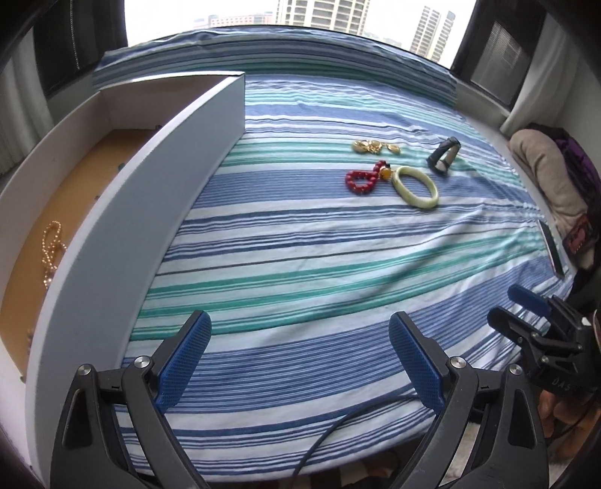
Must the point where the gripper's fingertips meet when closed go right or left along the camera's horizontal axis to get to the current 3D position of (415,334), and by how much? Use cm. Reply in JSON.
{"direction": "right", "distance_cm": 5.1}

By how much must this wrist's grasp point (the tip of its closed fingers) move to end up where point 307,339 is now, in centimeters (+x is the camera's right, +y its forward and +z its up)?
(0.8, 5.2, -4.0)

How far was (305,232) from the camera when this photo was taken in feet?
0.77

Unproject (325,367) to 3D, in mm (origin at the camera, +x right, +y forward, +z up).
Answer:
(23, 172, -97)

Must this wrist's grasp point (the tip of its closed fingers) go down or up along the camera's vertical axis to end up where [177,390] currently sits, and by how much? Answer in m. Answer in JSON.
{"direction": "down", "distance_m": 0.019}

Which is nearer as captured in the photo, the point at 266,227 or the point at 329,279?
the point at 329,279

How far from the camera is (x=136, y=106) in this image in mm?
265

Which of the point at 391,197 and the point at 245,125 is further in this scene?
the point at 245,125

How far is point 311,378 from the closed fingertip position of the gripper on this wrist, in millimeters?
79

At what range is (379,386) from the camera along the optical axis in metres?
0.17

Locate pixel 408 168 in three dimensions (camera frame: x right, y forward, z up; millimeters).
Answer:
(167, 307, 122)

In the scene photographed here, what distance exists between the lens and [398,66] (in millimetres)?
500

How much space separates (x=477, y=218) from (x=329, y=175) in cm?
25.7

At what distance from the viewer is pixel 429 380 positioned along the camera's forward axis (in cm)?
6.5

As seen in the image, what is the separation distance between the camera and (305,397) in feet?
0.52

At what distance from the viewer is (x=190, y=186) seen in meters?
0.22

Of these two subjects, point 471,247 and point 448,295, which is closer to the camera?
point 448,295

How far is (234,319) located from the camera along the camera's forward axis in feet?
0.60

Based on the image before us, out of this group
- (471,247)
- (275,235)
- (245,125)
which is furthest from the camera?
(245,125)

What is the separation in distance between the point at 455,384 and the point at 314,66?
700 mm

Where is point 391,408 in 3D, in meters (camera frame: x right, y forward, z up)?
(0.082, 0.156, -0.139)

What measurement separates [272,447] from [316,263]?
171 millimetres

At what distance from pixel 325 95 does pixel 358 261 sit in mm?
403

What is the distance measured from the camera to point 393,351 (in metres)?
0.18

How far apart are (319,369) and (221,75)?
0.34m

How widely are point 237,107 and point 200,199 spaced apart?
135mm

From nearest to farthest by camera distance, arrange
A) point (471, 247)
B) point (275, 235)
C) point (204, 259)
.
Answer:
point (204, 259)
point (275, 235)
point (471, 247)
